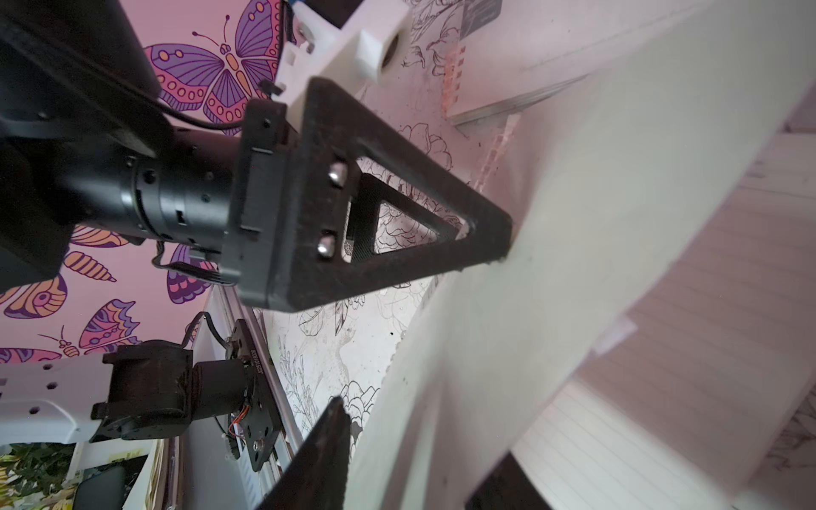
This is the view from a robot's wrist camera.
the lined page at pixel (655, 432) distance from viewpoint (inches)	5
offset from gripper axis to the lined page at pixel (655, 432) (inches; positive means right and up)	[4, -1]
